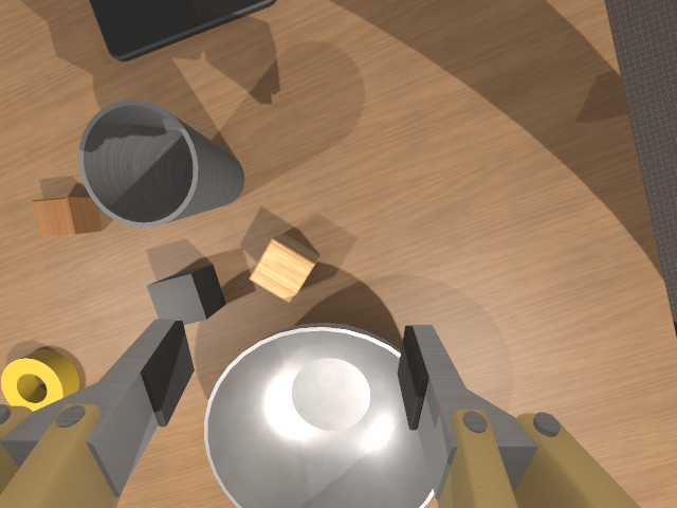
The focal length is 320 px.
Which sits further from the lens, the bowl at (x=315, y=423) or the cup at (x=153, y=166)? The bowl
how far is it the spot at pixel (x=596, y=66) to the bowl at (x=315, y=423) 0.404 metres
Looking at this photo, what's the depth of the cube at (x=284, y=267)? 0.261 metres
At what distance from the camera does the spot at pixel (x=12, y=338) appear? 0.333 metres
What's the depth of the spot at pixel (x=281, y=51) in this frame? 0.272 metres
How far does the spot at pixel (x=504, y=326) lie from the point of view of this shot? 0.299 metres
Find the depth of the spot at pixel (x=196, y=105). 0.283 metres
Could you estimate how far the spot at pixel (x=325, y=98) is from the camera? 0.276 metres
